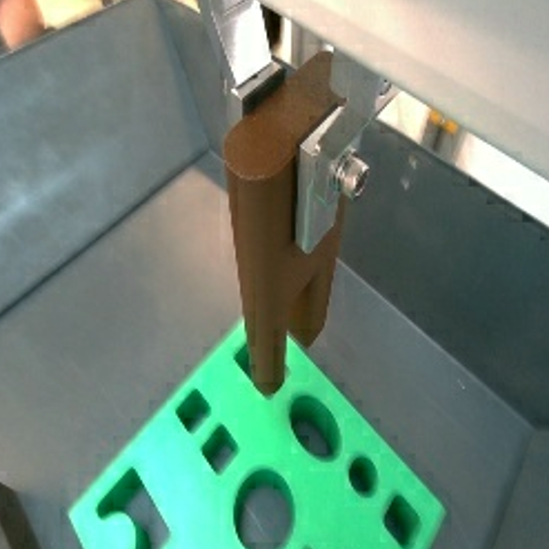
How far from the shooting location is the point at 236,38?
11.9 cm

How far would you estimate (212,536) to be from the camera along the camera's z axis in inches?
11.38

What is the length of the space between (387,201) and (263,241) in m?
0.327

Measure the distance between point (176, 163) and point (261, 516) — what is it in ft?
1.384

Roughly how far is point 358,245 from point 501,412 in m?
0.220

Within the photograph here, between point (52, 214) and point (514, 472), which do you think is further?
point (52, 214)

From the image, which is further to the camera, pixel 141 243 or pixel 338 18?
pixel 141 243

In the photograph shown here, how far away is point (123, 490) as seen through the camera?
32.0 centimetres

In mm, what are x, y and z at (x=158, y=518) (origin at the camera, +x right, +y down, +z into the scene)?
(-112, 178, 331)

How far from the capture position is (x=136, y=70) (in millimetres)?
513

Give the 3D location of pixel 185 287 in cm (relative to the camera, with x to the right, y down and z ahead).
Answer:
(-12.1, 1.4, 46.9)

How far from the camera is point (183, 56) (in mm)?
544

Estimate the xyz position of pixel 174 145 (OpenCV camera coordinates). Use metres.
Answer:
(-0.165, -0.159, 0.566)

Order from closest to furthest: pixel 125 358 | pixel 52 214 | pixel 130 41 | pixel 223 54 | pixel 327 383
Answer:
pixel 223 54, pixel 327 383, pixel 125 358, pixel 52 214, pixel 130 41

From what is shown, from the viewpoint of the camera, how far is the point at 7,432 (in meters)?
0.373

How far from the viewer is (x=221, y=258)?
49.3cm

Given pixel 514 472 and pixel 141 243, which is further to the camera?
pixel 141 243

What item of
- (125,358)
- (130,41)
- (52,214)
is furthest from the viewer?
(130,41)

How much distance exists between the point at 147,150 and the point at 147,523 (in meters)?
0.396

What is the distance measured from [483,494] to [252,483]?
0.781 feet

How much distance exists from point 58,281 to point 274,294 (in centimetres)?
43.2

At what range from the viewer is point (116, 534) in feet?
0.945

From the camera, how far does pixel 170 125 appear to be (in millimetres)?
557
